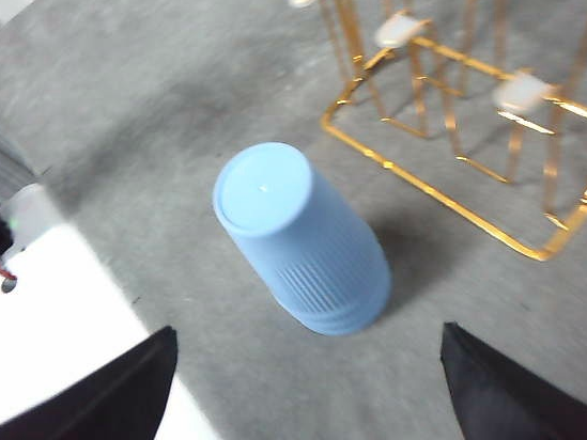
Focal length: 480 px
If I'm looking through this camera, how far away is the spot at pixel (200, 299)? Tell me briefly.
About 40.8 centimetres.
distance from the spot at pixel (128, 6) to the spot at pixel (251, 41)? Tell me briefly.
Roughly 22.2 centimetres in a straight line.
Which is the closer of the two, the spot at pixel (365, 358) or the spot at pixel (128, 6)? Tell me briefly.
Pretty sure it's the spot at pixel (365, 358).
From the spot at pixel (526, 209), how far is the spot at pixel (200, 299)? Tell me briefly.
roughly 26.7 centimetres
From the camera, how far is the spot at pixel (251, 41)? Tell me briefly.
About 54.3 centimetres from the camera.
Say the depth of the spot at pixel (215, 113). Tell me briefly.
50.8 centimetres or so.
